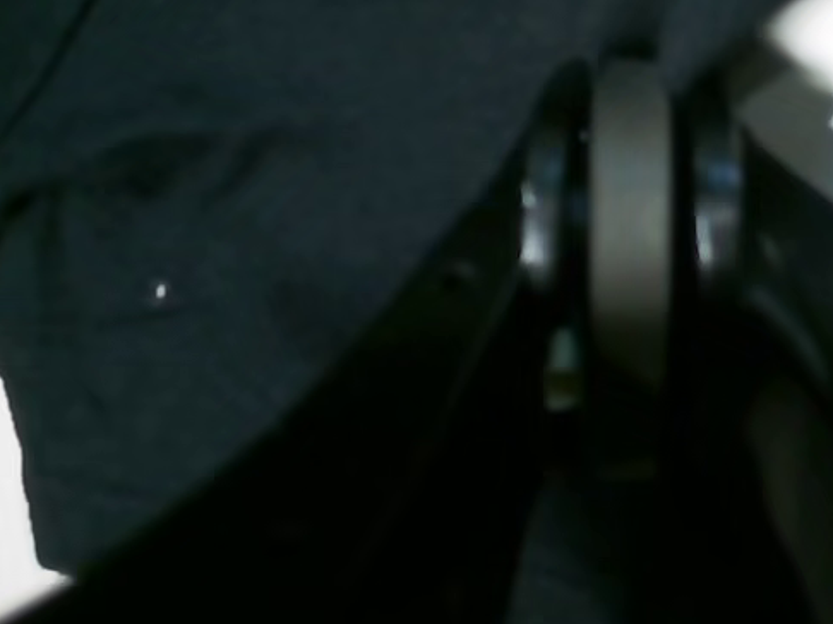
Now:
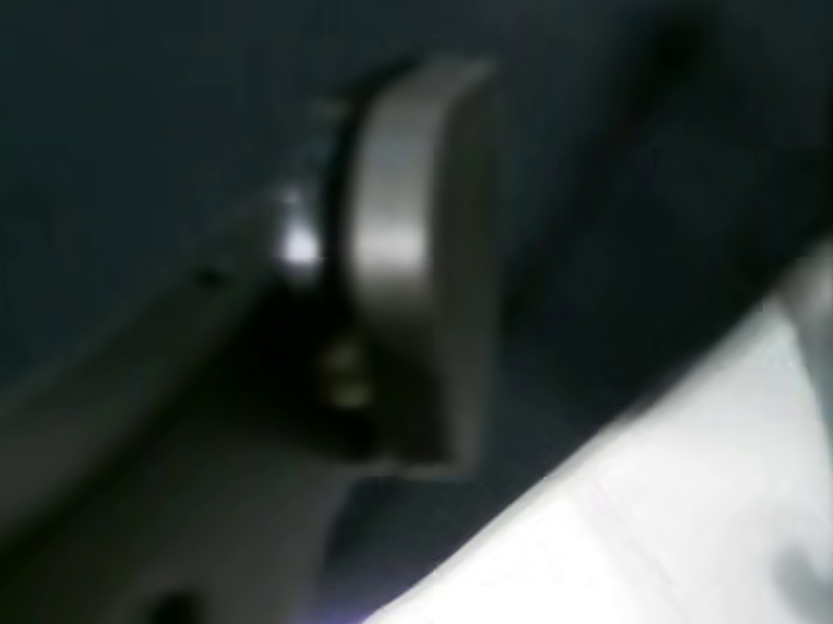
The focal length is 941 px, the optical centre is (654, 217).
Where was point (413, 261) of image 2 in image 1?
moved
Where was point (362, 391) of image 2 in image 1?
on the gripper
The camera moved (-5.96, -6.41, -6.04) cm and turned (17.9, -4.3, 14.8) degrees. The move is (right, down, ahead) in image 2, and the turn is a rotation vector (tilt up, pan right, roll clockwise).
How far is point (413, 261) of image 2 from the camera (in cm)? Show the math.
Match in image 1: it moved, so can't triangulate
Depth ≈ 8.3 cm
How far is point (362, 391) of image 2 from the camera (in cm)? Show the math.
Match in image 1: it moves with the camera, so can't triangulate
Depth ≈ 8.9 cm
